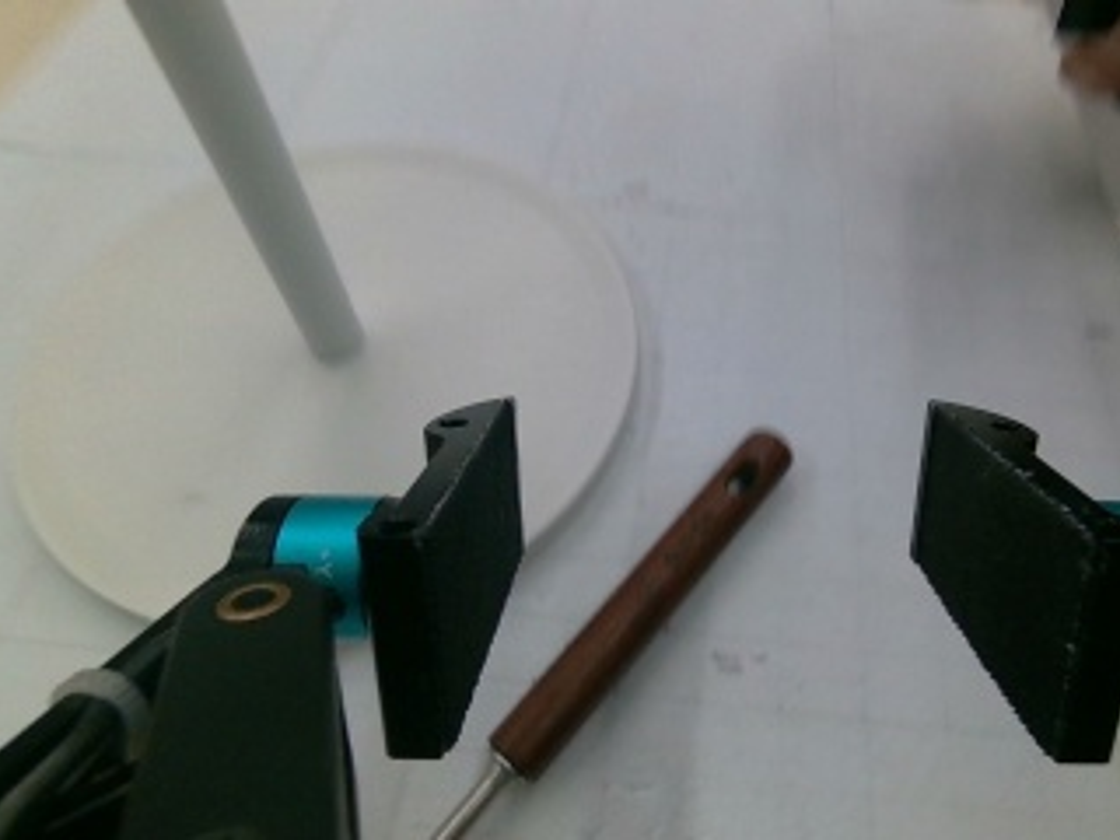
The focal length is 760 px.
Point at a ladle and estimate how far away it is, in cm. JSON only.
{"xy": [652, 607], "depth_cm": 21.6}
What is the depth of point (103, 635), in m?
0.221
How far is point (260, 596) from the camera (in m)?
0.068
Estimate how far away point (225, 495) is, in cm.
23.3
